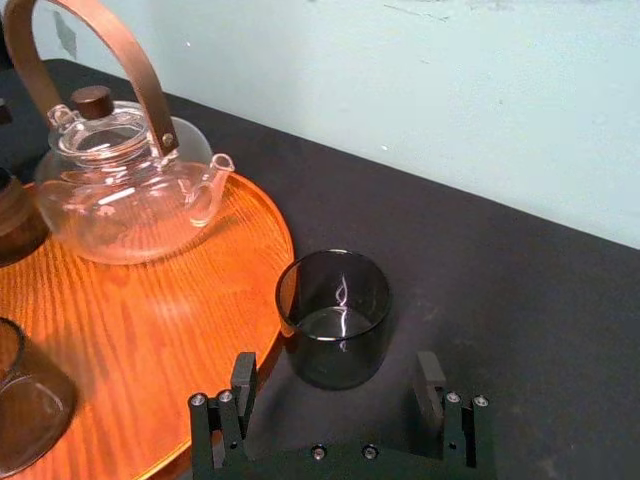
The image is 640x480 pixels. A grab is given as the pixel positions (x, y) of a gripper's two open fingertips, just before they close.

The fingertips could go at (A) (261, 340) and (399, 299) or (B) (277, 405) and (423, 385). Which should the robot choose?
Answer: A

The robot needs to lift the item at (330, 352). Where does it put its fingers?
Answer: [[261, 323], [405, 318]]

